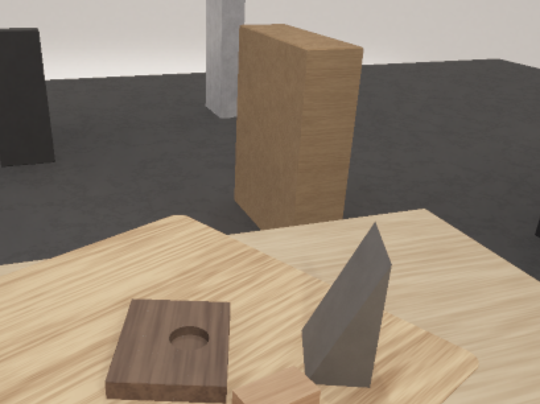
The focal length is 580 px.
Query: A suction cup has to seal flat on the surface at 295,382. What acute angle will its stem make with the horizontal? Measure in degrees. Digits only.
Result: 90
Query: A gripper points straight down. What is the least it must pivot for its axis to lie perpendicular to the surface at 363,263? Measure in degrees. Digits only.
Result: 66
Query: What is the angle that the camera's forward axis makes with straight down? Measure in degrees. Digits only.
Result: 67
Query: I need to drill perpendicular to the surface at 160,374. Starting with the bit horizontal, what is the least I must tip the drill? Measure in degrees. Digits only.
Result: 90
